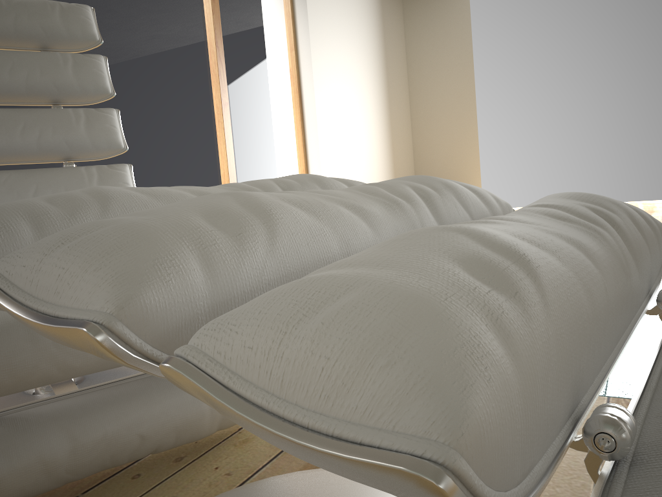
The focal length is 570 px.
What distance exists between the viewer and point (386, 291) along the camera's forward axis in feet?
0.69

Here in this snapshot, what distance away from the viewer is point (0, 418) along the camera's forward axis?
31.3 inches

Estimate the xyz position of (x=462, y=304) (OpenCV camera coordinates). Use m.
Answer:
(0.05, 0.03, 0.21)

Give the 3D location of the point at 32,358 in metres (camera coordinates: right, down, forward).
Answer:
(-0.39, 0.17, 0.75)

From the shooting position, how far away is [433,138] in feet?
20.7

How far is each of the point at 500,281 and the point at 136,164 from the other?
3.14 meters

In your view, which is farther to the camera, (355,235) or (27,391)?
(27,391)

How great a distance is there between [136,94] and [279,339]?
3241 millimetres

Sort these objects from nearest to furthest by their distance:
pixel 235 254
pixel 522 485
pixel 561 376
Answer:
1. pixel 522 485
2. pixel 561 376
3. pixel 235 254

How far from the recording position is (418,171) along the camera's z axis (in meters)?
6.43

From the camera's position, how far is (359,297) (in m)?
0.21

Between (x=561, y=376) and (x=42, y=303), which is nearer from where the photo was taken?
(x=561, y=376)

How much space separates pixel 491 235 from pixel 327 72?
15.3 ft

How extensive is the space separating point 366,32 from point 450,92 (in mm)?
1251

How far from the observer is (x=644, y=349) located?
127cm

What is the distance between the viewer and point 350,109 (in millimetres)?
5103

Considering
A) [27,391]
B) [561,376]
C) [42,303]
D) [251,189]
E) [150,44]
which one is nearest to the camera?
[561,376]

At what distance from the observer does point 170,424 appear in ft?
2.92

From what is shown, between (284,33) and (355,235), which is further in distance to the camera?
(284,33)

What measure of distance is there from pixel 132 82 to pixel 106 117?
1827mm

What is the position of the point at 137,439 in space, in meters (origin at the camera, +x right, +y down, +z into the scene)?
(-0.29, 0.31, 0.86)

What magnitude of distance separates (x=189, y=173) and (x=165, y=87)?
1.70 feet

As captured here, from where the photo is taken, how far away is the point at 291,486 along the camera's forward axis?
2.33 feet
